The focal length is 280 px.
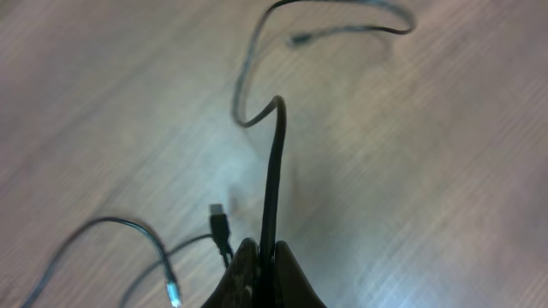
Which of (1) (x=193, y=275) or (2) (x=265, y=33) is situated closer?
(1) (x=193, y=275)

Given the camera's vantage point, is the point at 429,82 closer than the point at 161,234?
No

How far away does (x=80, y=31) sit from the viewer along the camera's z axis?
34.4 centimetres

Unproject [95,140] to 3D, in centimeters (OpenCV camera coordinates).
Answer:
(-21.2, -1.4, 33.2)

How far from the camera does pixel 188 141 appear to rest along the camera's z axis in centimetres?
33.5

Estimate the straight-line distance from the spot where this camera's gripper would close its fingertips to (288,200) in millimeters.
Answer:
239

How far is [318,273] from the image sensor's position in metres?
0.326

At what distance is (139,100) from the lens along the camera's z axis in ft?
1.109

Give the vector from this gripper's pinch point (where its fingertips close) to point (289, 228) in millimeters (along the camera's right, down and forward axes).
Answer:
(22, 54, 234)

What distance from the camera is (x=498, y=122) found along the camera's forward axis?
1.137ft

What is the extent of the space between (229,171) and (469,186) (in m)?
0.295

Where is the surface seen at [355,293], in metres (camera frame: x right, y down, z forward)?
(0.099, 0.166, 0.325)

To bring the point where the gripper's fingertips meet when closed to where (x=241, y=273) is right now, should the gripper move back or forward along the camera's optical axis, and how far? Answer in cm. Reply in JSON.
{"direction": "back", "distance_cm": 2.6}

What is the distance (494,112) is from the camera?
0.348m

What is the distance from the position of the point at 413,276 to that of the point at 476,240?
0.295ft

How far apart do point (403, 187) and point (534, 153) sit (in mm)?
173

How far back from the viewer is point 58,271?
1.043ft

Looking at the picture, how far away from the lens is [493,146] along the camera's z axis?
34.4cm

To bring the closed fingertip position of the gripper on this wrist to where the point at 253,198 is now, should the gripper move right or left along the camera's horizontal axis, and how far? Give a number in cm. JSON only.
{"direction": "left", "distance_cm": 2.2}

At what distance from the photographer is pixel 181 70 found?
0.343 meters

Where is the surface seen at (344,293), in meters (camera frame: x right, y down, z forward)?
(0.086, 0.165, 0.324)

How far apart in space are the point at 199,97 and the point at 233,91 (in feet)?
0.137

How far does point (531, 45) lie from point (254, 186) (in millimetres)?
399

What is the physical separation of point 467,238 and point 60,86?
0.530 m

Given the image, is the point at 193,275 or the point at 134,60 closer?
the point at 193,275
